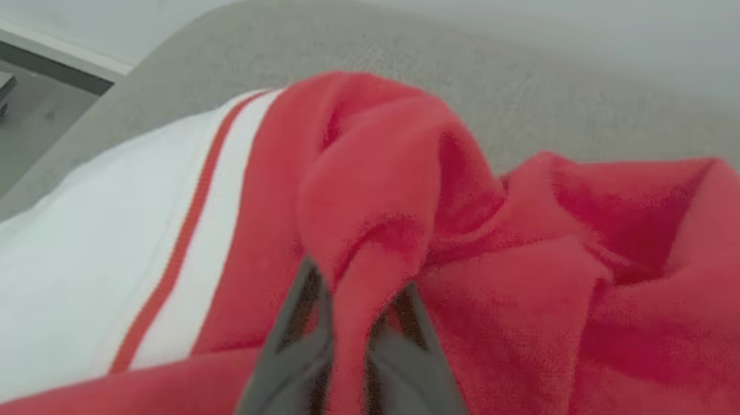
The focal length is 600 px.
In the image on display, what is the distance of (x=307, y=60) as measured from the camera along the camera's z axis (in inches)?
12.14

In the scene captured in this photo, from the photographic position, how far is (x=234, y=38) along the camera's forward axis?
324mm

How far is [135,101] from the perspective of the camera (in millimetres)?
291

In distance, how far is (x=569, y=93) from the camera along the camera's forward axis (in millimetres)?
288

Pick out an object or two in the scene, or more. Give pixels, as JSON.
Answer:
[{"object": "partly cropped garment", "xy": [637, 330]}]

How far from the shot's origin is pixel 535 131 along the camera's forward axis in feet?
0.93

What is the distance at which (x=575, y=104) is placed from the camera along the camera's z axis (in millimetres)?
287
